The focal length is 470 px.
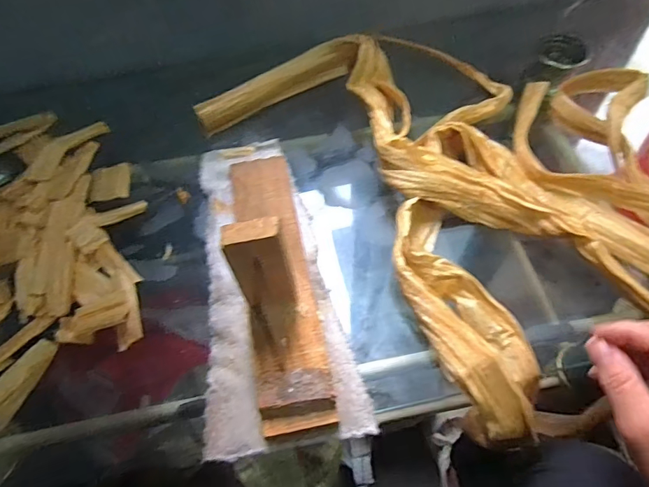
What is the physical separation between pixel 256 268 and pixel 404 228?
0.149m

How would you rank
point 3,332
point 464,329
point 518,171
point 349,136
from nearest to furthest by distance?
point 464,329, point 3,332, point 518,171, point 349,136

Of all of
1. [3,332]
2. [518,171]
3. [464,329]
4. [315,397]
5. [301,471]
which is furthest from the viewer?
[301,471]

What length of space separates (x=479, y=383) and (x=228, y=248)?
22.4 cm

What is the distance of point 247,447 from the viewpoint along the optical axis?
1.207 feet

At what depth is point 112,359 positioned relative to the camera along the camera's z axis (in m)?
0.665

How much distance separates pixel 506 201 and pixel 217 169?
30.1cm

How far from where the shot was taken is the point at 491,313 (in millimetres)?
401

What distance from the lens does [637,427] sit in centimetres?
29.0

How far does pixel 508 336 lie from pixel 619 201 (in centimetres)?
18.5

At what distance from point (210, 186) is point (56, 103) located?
25.8 centimetres

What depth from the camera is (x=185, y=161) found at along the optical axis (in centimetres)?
55.8

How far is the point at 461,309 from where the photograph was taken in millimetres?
401

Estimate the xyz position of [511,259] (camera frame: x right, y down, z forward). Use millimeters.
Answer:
(340, 29, 855)

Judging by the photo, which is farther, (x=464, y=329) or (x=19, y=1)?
(x=19, y=1)

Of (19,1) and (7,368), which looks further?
(19,1)

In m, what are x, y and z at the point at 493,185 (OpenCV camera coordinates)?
(0.166, -0.057, 0.462)

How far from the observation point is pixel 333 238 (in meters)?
0.477

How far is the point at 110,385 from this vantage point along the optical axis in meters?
0.654

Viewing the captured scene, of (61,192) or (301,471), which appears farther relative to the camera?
(301,471)

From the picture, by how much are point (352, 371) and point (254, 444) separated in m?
0.096

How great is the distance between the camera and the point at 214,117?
542 mm

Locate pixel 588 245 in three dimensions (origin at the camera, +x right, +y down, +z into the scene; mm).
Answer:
(229, 2, 407)
